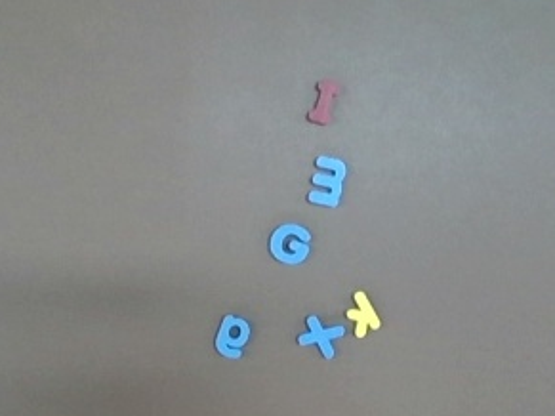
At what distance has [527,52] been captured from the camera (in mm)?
591

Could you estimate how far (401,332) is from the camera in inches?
23.49

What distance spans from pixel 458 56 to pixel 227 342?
286 millimetres

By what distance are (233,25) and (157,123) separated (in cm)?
9.4

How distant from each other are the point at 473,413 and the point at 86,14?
17.41 inches

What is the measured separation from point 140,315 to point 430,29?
317 millimetres

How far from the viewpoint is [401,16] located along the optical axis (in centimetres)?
58.7

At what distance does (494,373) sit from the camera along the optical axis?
60.1 cm

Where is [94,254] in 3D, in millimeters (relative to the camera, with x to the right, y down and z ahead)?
(-147, 38, 586)

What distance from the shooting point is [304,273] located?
1.942 feet

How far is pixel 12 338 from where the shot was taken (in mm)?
586

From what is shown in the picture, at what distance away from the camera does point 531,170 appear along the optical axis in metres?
0.595

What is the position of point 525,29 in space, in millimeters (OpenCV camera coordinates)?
(187, -133, 591)

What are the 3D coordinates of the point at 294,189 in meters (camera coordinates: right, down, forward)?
(0.013, -0.013, 0.589)

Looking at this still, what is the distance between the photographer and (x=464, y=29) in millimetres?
589

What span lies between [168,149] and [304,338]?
0.185 m

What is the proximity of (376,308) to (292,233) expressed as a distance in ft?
0.297

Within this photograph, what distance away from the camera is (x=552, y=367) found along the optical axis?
0.603m
